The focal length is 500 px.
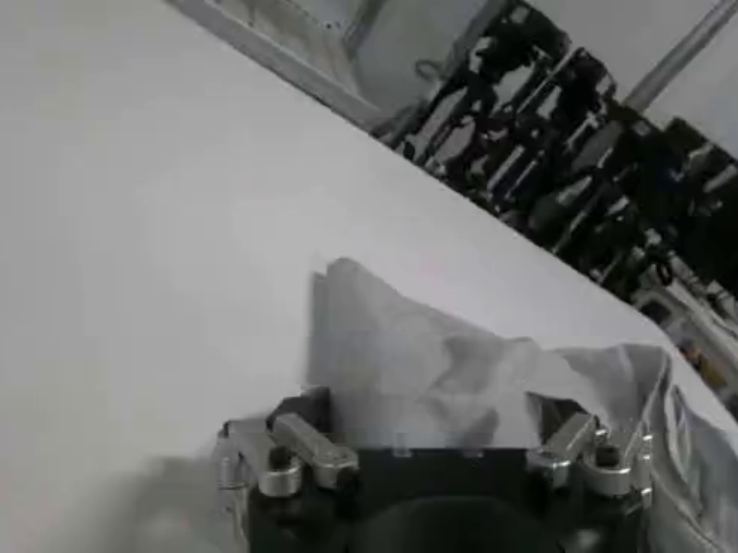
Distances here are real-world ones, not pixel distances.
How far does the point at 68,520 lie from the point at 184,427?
0.151 ft

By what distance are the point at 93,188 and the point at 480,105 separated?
98.3cm

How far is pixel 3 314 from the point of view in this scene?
6.71 inches

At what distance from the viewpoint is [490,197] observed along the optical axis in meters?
1.276

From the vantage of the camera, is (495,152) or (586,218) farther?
(586,218)

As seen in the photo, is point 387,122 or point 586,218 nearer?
point 387,122

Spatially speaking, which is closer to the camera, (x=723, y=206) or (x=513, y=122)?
(x=513, y=122)

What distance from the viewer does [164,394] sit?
18.6cm

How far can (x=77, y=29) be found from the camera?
337 mm

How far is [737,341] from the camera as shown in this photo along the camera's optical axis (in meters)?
1.527

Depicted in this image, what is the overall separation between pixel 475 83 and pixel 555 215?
55.9 centimetres

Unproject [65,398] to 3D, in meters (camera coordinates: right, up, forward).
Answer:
(-0.097, -0.039, 0.163)

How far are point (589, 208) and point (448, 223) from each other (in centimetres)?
102.9

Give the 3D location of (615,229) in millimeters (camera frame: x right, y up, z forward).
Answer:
(762, 146, 1485)

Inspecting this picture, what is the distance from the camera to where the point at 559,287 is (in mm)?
625

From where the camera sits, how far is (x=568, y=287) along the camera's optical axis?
65.2 centimetres

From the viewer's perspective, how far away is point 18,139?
23.4 cm
